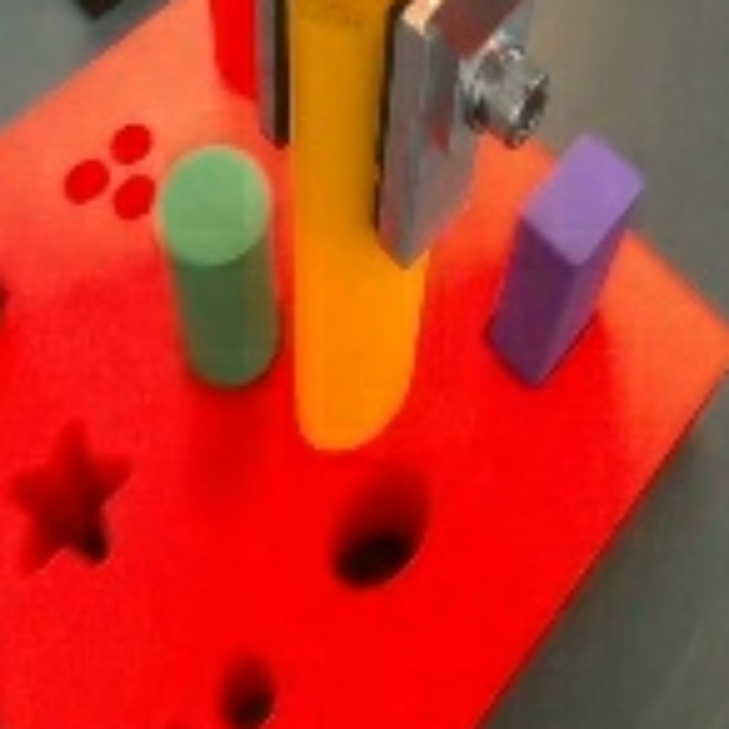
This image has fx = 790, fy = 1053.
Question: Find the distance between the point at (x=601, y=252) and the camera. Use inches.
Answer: Somewhere near 8.8 inches.

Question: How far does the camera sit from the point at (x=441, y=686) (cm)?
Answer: About 21.9 centimetres.

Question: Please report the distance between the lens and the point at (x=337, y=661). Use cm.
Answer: It's about 22.0 centimetres away.

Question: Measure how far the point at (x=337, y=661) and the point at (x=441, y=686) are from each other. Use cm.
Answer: Approximately 2.9 centimetres.

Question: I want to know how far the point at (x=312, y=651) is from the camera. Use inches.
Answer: 8.7 inches from the camera.

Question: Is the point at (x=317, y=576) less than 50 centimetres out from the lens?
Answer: yes

